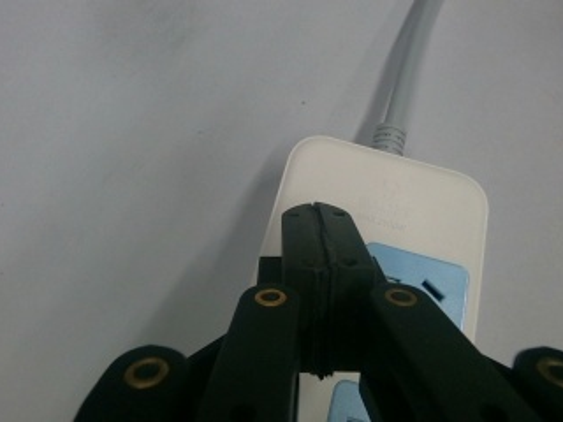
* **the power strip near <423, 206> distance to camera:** 13 centimeters
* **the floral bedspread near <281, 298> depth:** not in frame
